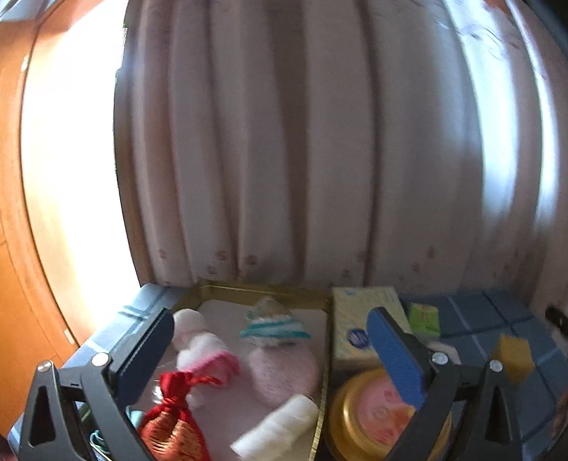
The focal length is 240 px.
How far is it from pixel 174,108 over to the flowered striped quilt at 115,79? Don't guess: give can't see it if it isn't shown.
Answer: can't see it
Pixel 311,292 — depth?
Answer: 30.8cm.
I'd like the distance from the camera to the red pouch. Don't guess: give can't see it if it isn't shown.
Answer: 11.4cm.
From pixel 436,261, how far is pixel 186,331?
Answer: 38.4cm.
